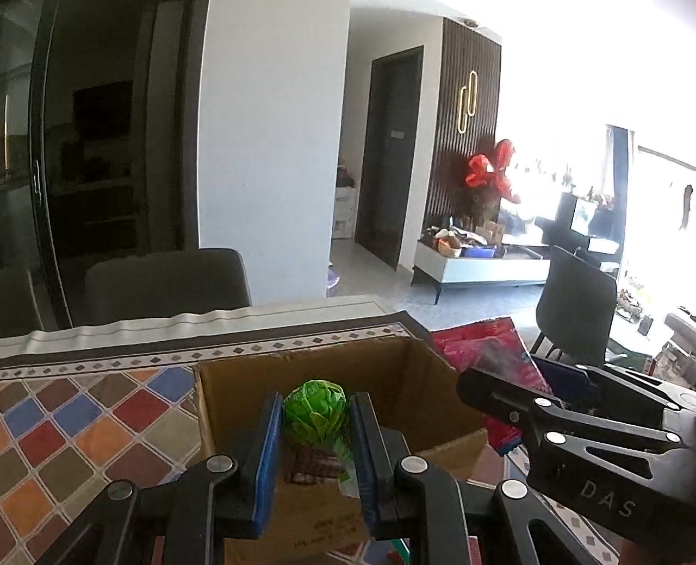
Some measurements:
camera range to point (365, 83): 3194 millimeters.
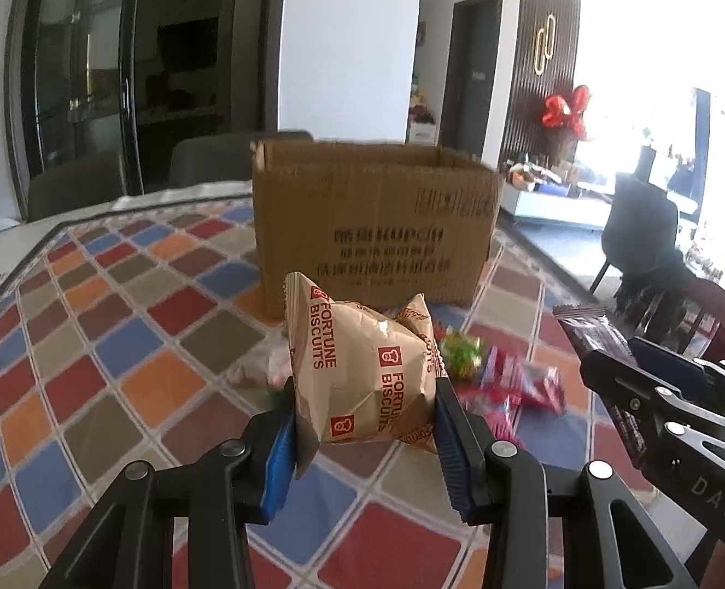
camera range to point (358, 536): 168 millimeters.
